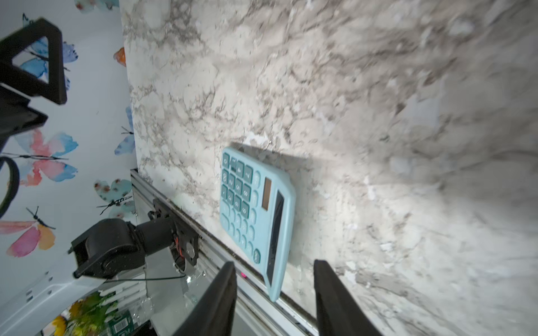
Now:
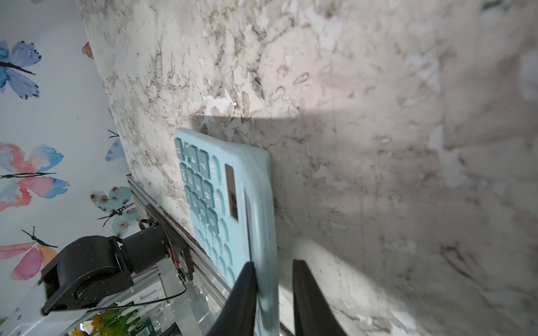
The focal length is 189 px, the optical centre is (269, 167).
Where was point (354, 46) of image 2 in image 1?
[339, 135]
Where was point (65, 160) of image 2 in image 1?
[79, 149]
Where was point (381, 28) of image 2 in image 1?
[350, 133]
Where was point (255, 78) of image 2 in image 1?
[287, 132]
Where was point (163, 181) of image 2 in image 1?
[182, 180]
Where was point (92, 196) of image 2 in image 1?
[96, 184]
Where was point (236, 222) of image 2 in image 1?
[265, 211]
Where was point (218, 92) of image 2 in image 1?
[258, 131]
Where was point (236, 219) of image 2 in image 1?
[266, 209]
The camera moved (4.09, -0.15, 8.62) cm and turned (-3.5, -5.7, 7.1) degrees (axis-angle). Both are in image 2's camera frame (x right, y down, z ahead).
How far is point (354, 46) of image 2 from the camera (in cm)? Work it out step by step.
In image 1: (339, 135)
Lens distortion: small, but non-square pixels can throw off triangulation
Depth by eye ≈ 7.1 cm
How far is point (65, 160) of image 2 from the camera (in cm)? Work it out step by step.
In image 1: (79, 149)
Lens distortion: small
With the camera's turn undone = (79, 149) rotated by (3.5, 5.7, -7.1) degrees = (112, 160)
Disparity in x = 112 − 65 = 47 px
Pixels from centre = 112 − 269 = -157 px
Depth = (focal length × move right − pixels from centre × move ahead) ÷ disparity = (189 × 4.09 − (-157) × 8.62) ÷ 47 = (773.01 − (-1353.34)) ÷ 47 = 2126.35 ÷ 47 = 45.2 cm
